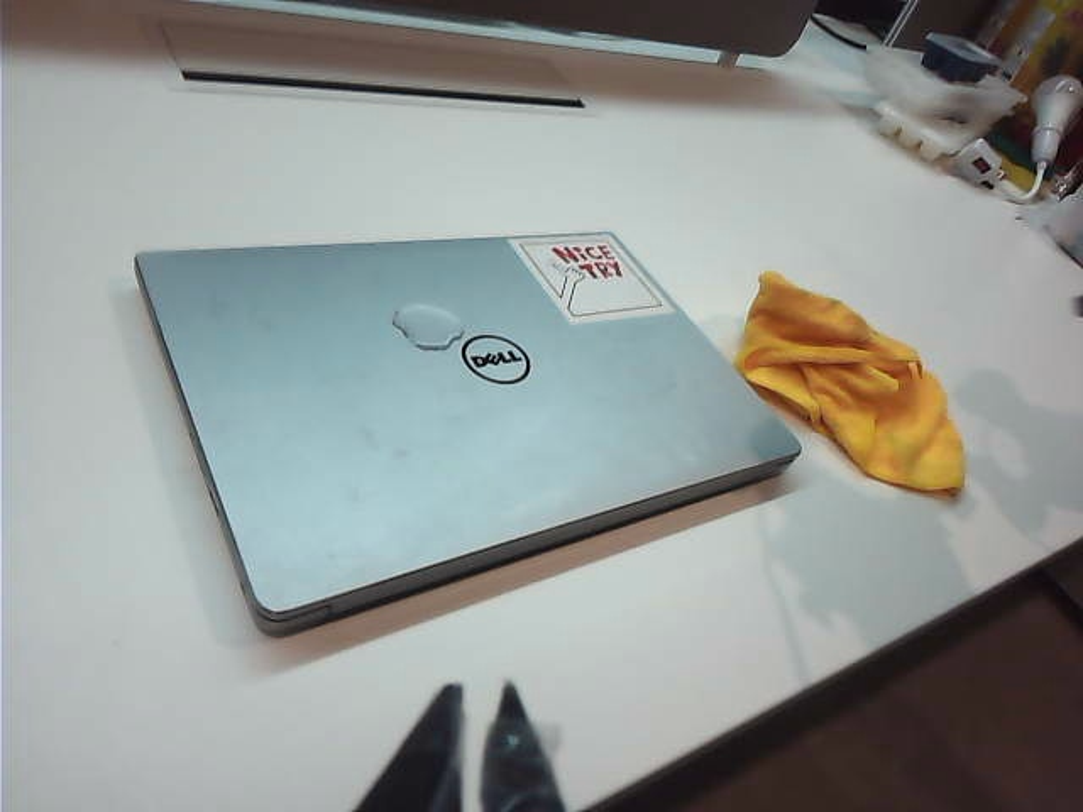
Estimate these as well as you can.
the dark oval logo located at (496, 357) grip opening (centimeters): 4.0
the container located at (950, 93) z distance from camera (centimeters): 97.1
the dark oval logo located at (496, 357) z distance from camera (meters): 0.438
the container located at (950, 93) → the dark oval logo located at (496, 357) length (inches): 32.9
